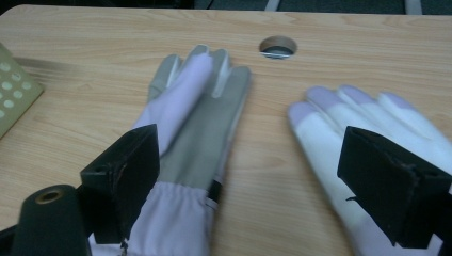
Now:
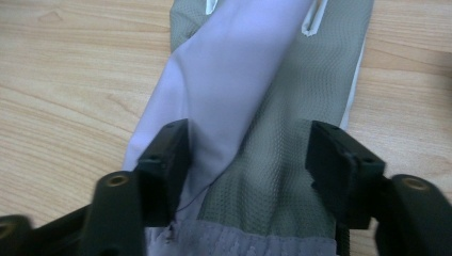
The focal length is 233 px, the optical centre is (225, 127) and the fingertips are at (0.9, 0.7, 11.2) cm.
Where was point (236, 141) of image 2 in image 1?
[166, 142]
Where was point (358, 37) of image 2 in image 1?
[239, 97]
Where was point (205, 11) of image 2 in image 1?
[166, 85]
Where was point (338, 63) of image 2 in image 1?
[227, 110]
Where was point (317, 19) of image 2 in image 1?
[220, 90]
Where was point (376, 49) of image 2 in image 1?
[257, 104]
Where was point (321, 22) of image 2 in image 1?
[222, 91]
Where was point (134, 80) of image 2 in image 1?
[128, 121]
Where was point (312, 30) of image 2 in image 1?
[217, 95]
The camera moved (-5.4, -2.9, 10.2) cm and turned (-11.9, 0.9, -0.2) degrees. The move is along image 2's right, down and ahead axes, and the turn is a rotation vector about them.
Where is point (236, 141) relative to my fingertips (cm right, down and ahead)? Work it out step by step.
Same point in image 1: (166, 142)
Lens distortion: small
Without the rotation = (166, 142) rotated by (11.9, -0.9, 0.2) degrees = (162, 93)
Parallax in x = 162 - 236 = -74 px
Pixels from centre = 162 - 225 = -63 px
Depth = (focal length * move right - pixels from centre * move ahead) / parallax = (233 * (-5.4) - (-63) * 10.2) / (-74) = (-1258.2 - (-642.6)) / (-74) = -615.6 / (-74) = 8.3 cm
Right of the camera = (x - centre x) * depth / focal length = (236 - 225) * 8.3 / 233 = 0.4 cm
Down from the camera = (y - centre y) * depth / focal length = (141 - 127) * 8.3 / 233 = 0.5 cm
From the fingertips = (right, down, depth) - fingertips = (0.4, 0.5, 8.3) - (0.9, 0.7, 11.2) = (-0.5, -0.2, -2.9) cm
Between the fingers? maybe
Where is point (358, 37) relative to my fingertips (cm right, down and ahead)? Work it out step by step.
Same point in image 1: (239, 97)
Lens distortion: small
Without the rotation = (239, 97) rotated by (11.9, -0.9, 0.2) degrees = (236, 46)
Parallax in x = 236 - 358 = -122 px
Pixels from centre = 236 - 225 = 11 px
Depth = (focal length * move right - pixels from centre * move ahead) / parallax = (233 * (-5.4) - 11 * 10.2) / (-122) = (-1258.2 - 112.2) / (-122) = -1370.4 / (-122) = 11.2 cm
Right of the camera = (x - centre x) * depth / focal length = (358 - 225) * 11.2 / 233 = 6.4 cm
Down from the camera = (y - centre y) * depth / focal length = (37 - 127) * 11.2 / 233 = -4.3 cm
From the fingertips = (right, down, depth) - fingertips = (6.4, -4.3, 11.2) - (0.9, 0.7, 11.2) = (5.5, -5.0, 0.0) cm
Between the fingers? no
